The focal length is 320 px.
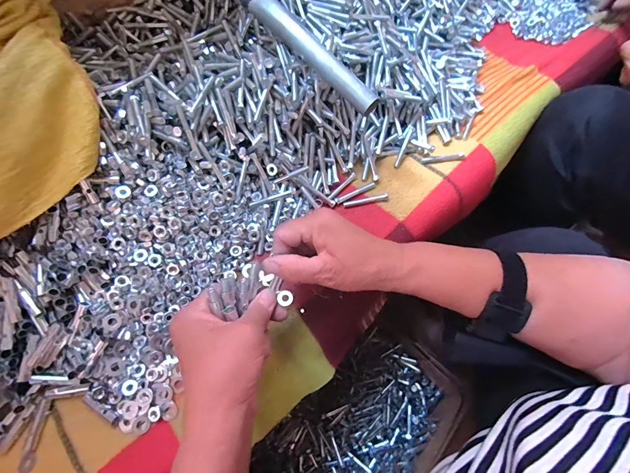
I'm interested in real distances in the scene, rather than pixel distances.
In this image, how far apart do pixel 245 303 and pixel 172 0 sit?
430 mm

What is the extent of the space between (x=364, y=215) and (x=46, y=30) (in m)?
0.370

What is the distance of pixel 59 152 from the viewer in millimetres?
301

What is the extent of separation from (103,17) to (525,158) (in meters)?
0.644

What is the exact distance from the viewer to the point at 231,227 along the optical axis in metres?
0.377

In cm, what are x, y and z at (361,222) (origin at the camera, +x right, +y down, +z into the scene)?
(5.7, -1.7, 40.2)

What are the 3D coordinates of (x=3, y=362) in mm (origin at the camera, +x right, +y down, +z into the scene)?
(-307, 124, 318)

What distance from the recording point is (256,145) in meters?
0.368

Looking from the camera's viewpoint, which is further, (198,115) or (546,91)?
(546,91)

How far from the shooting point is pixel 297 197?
0.404 metres

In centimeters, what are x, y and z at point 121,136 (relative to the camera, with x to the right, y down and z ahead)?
(-20.3, -10.5, 34.0)

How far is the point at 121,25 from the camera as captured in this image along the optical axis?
41.0 cm

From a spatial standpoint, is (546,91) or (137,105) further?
(546,91)

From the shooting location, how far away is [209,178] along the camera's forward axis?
0.371m

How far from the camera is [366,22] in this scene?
0.435 meters

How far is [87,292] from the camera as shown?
34.4 centimetres

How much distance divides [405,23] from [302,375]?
0.517m

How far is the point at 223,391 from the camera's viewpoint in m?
0.220

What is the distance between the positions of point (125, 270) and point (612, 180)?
646 mm

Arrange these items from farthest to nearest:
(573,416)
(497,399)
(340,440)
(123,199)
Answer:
(340,440), (497,399), (123,199), (573,416)

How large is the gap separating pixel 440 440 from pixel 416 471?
0.068 metres

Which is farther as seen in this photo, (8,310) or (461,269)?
(8,310)

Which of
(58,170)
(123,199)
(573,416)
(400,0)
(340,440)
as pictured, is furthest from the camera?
(340,440)
